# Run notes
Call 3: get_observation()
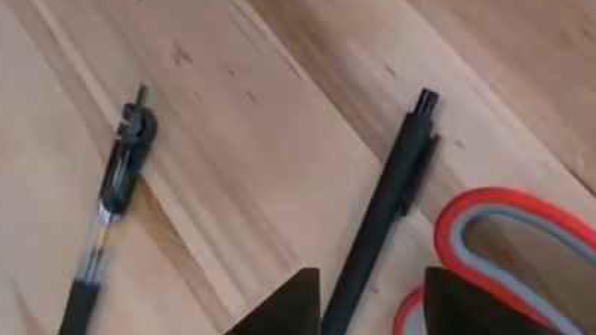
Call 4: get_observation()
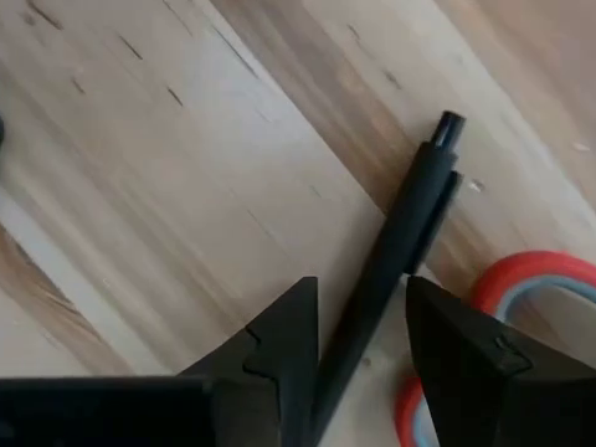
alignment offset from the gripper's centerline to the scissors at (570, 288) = 5.1 centimetres right, 0.4 centimetres up
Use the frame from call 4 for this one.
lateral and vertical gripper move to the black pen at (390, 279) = 0.5 centimetres right, 0.5 centimetres up
